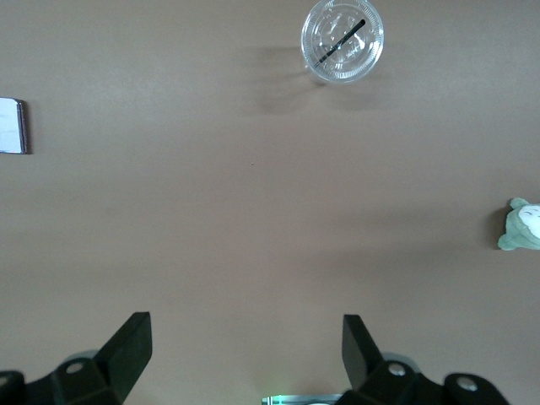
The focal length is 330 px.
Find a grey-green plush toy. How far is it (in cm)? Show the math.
Pixel: (523, 227)
Endpoints: (518, 197), (518, 247)
Apparent size = 247 - 197 = 50 px
Physical size ≈ 8.8 cm
Distance = focal length × physical size / apparent size = 330 × 8.8 / 50 = 58.1 cm
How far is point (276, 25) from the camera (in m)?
0.508
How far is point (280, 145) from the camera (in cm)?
54.8
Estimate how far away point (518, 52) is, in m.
0.522
